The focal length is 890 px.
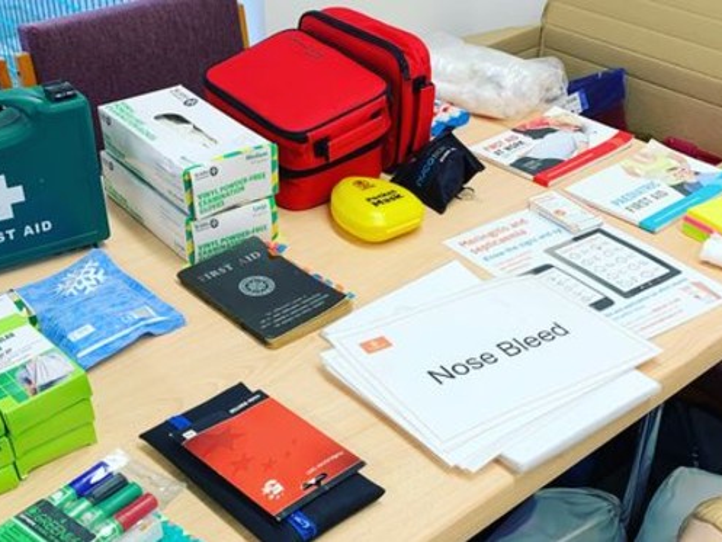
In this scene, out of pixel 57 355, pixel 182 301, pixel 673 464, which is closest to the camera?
pixel 57 355

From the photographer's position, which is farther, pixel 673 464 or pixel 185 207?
pixel 673 464

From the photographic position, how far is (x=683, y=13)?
192cm

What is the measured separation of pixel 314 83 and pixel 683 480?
0.82 m

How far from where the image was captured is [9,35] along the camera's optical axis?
1.99 meters

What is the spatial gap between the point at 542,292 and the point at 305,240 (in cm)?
34

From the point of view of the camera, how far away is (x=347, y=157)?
50.9 inches

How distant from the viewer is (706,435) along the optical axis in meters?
1.62

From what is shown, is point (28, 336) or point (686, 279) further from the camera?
point (686, 279)

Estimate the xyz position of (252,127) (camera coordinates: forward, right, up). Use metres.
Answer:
(1.26, -0.16, 0.21)

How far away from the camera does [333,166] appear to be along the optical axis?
50.5 inches

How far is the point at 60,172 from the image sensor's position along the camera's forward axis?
1107mm

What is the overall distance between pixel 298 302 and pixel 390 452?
25 cm

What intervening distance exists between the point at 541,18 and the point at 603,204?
1.11 meters

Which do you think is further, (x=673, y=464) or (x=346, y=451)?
(x=673, y=464)

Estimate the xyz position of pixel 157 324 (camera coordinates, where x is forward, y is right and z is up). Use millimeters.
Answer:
(1041, -240, -63)

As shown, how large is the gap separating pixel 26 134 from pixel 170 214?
0.66 feet

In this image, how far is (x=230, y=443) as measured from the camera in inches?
34.2

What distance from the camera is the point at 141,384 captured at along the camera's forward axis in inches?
38.1

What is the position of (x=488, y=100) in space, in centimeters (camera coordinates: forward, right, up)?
(156, 22, 30)

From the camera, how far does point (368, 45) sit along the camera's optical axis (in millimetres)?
1355

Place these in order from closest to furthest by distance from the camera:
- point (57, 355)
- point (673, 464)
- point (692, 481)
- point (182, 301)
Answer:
point (57, 355), point (182, 301), point (692, 481), point (673, 464)

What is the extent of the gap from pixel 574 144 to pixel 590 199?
168 millimetres
